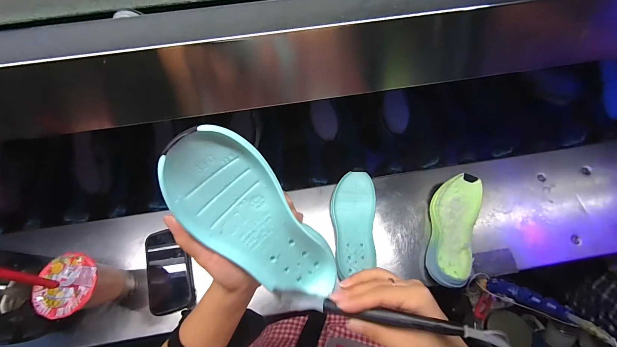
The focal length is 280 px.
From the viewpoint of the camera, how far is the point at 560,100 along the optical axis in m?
0.685

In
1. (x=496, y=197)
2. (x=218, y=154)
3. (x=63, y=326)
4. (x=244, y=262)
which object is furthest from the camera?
(x=496, y=197)

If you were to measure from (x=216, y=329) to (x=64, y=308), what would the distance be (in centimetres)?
28.8

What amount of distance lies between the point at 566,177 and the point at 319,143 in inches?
22.65

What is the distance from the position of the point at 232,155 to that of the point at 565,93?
846 millimetres

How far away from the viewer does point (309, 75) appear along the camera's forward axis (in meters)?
0.649

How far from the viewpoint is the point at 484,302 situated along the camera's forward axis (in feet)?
1.882

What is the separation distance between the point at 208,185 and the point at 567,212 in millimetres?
752

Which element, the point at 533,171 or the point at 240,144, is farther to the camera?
the point at 533,171

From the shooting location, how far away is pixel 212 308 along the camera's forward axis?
0.288m

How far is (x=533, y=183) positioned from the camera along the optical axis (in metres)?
0.632

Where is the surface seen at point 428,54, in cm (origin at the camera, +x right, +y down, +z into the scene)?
(28.3, -27.9, 65.4)

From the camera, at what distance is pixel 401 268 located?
558 mm

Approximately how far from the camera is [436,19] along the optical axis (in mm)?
622

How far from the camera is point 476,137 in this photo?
2.324ft

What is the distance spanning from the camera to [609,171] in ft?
2.165

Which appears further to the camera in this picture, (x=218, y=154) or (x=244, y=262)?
(x=244, y=262)

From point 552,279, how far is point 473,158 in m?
0.536

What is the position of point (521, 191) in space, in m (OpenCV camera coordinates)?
(0.471, 0.040, 0.617)

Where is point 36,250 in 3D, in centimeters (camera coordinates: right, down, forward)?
(-57.6, 16.3, 59.0)

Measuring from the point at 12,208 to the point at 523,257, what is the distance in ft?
3.790

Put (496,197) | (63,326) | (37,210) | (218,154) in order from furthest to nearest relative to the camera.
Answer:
(37,210) > (496,197) > (63,326) > (218,154)

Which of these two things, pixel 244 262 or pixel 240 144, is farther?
pixel 244 262
